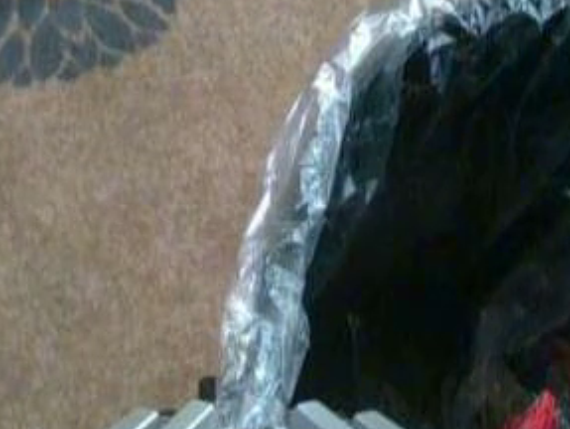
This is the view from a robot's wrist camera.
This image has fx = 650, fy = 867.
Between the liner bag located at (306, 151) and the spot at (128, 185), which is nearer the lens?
The liner bag located at (306, 151) is closest.
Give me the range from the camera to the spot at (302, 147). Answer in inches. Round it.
The spot at (302, 147) sits about 7in away.
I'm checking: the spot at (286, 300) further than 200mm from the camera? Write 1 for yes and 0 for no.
0
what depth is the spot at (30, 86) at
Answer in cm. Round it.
Depth: 55cm.
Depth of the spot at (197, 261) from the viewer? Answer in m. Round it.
It's 0.52m away.
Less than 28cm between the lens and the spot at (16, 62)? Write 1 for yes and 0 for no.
0
